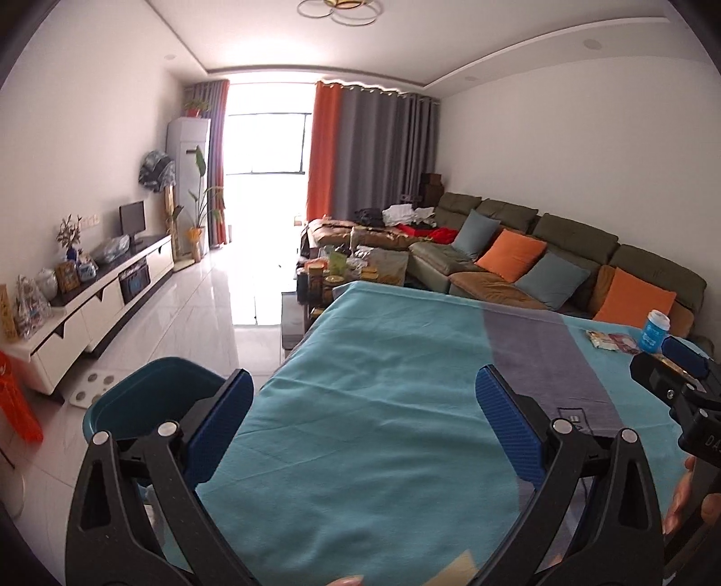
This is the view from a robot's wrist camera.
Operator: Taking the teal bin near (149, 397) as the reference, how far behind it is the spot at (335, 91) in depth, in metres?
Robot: ~2.61 meters
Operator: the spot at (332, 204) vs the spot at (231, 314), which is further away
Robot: The spot at (332, 204)
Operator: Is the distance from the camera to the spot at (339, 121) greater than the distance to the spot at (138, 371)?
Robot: Yes
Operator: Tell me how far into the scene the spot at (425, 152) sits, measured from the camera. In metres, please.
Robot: ~3.45 meters
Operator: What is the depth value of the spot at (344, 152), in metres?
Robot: ~3.25 meters
